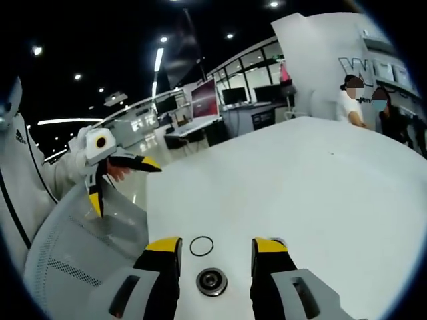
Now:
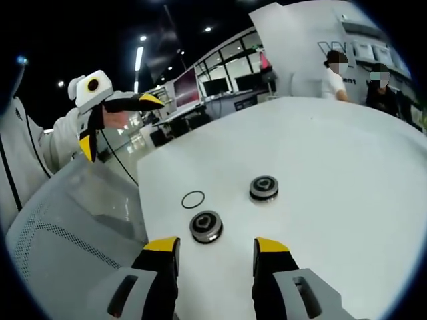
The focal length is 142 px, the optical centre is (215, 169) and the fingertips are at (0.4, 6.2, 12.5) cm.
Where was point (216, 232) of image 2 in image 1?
[221, 290]
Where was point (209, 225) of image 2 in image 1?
[215, 284]
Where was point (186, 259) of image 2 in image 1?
[191, 304]
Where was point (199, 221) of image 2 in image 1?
[205, 278]
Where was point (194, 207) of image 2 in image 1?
[202, 255]
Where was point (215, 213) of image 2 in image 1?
[221, 272]
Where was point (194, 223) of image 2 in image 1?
[201, 279]
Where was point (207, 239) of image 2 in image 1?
[212, 294]
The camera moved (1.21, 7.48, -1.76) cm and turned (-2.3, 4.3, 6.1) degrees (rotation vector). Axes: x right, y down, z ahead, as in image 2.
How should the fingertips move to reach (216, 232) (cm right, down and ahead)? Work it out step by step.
In image 1: (221, 290)
Lens distortion: too large to triangulate
Estimated depth ≈ 15.4 cm
Right of the camera ≈ 0.2 cm
Down from the camera ≈ 7.4 cm
From the fingertips = (right, down, depth) − fingertips = (0.2, 7.4, 15.4) − (0.4, 6.2, 12.5) = (-0.2, 1.2, 2.9) cm
Is that point where the fingertips would close? no
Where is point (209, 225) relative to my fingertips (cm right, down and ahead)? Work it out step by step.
In image 1: (215, 284)
Lens distortion: too large to triangulate
Estimated depth ≈ 16.0 cm
Right of the camera ≈ -0.6 cm
Down from the camera ≈ 6.7 cm
From the fingertips = (right, down, depth) − fingertips = (-0.6, 6.7, 16.0) − (0.4, 6.2, 12.5) = (-1.0, 0.5, 3.5) cm
Is that point where the fingertips would close? no
